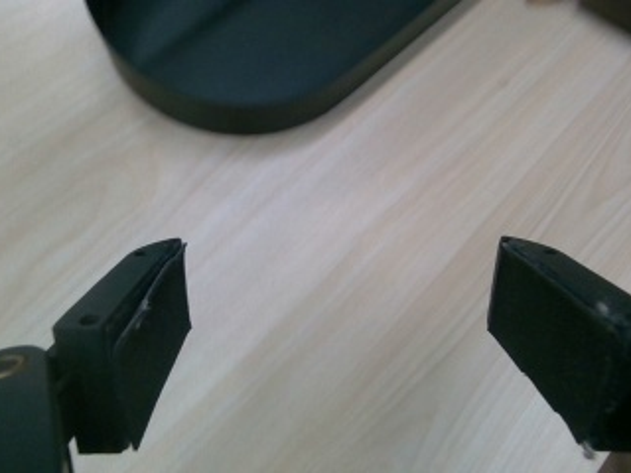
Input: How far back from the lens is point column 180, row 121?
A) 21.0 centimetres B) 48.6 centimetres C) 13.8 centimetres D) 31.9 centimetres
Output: A) 21.0 centimetres
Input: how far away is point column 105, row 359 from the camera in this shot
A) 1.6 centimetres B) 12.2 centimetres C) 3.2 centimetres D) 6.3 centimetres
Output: D) 6.3 centimetres
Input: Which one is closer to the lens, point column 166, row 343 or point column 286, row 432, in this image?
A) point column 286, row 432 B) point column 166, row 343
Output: B) point column 166, row 343
